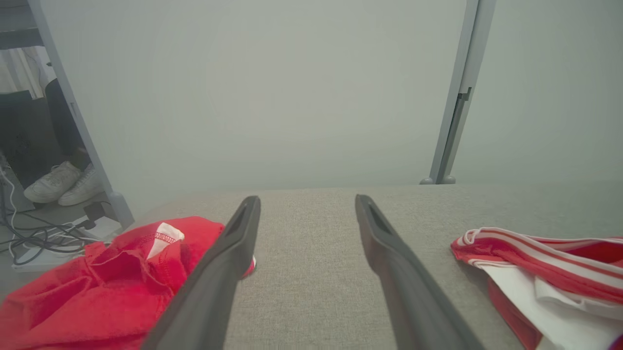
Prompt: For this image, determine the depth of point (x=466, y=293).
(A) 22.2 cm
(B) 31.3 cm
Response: A

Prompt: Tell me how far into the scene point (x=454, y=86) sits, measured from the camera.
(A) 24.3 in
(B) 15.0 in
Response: A

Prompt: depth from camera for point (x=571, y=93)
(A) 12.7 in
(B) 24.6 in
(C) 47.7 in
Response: B

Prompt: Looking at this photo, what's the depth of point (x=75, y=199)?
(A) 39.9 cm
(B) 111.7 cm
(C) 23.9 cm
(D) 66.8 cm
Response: B

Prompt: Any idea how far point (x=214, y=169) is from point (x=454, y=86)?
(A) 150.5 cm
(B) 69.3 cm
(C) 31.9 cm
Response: B

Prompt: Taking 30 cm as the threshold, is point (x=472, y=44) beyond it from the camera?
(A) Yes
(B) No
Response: A

